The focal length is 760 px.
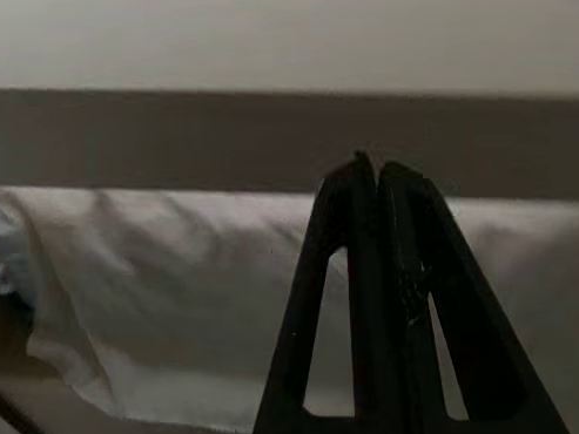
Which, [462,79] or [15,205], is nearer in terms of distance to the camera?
[462,79]

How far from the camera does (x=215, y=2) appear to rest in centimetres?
46.8

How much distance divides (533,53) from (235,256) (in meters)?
0.442

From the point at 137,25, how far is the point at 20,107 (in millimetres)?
85

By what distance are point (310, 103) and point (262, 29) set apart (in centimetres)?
6.3

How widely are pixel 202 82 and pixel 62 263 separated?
462mm

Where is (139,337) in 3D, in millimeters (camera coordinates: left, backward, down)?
(168, -863, 135)

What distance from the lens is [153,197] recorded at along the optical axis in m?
0.801

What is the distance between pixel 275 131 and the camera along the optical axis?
43.9 centimetres

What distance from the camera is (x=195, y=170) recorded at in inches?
19.02

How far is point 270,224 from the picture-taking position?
76.8 cm

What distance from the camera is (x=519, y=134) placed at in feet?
1.347

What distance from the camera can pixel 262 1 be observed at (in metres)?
0.463

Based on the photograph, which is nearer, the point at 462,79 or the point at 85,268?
the point at 462,79

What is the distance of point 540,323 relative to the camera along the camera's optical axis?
723mm

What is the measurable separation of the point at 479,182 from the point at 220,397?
49.2 centimetres

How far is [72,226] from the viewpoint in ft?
2.660

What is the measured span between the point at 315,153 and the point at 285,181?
0.036 metres

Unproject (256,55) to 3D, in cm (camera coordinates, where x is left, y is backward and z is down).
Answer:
(1.8, -43.3, -9.1)

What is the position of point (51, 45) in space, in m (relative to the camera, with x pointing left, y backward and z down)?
(0.142, -0.465, -0.103)

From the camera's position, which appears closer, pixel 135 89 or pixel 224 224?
pixel 135 89
